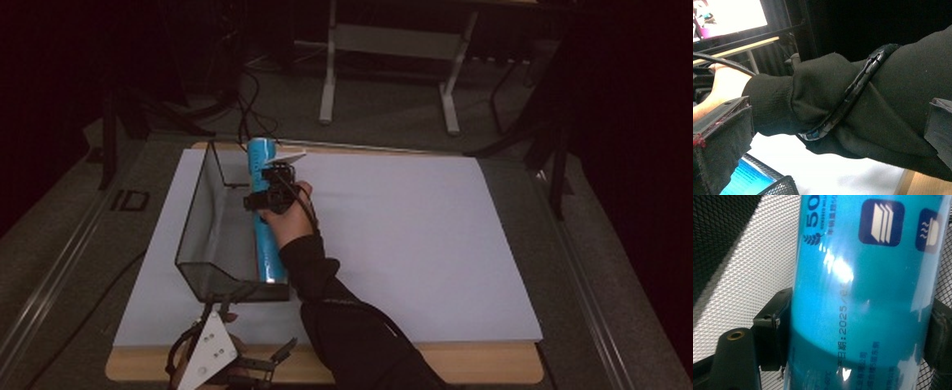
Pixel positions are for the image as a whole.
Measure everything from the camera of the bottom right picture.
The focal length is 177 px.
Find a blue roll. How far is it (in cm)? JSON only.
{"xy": [864, 296], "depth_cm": 6.1}
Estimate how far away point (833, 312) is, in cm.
6.3
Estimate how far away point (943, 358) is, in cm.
7.4
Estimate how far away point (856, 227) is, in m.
0.056
